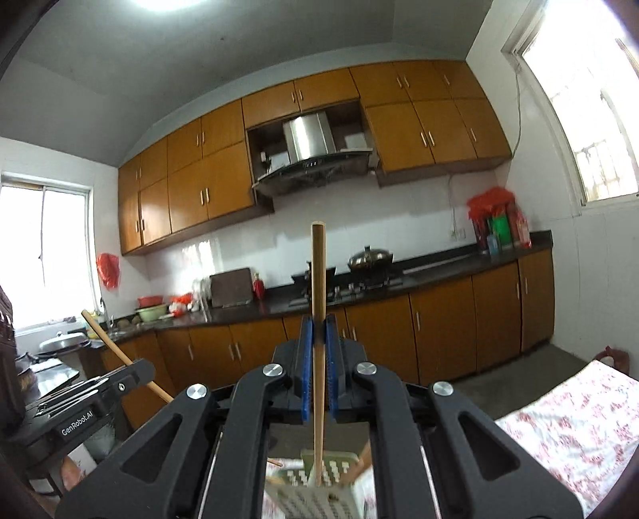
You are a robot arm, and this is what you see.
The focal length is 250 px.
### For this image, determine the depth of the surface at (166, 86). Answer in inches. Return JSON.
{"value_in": 55.9}

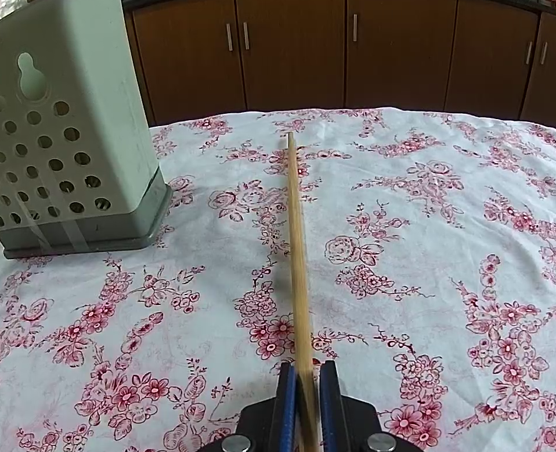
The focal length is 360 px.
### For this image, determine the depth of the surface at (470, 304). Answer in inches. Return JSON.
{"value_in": 5.7}

